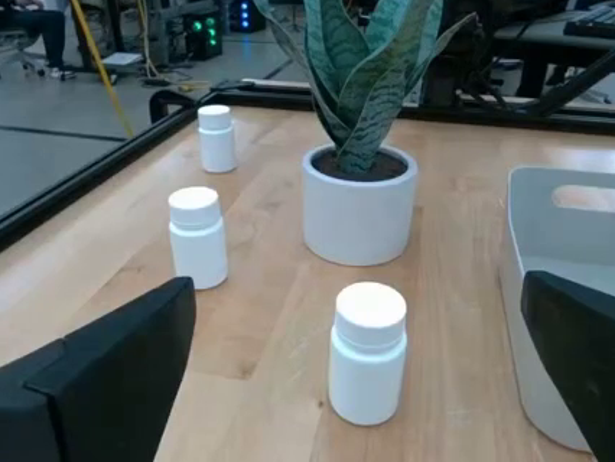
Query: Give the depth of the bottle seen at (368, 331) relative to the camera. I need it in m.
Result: around 0.227 m
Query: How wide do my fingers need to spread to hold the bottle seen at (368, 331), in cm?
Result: around 3.7 cm
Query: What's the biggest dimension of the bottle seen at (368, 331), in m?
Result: around 0.079 m
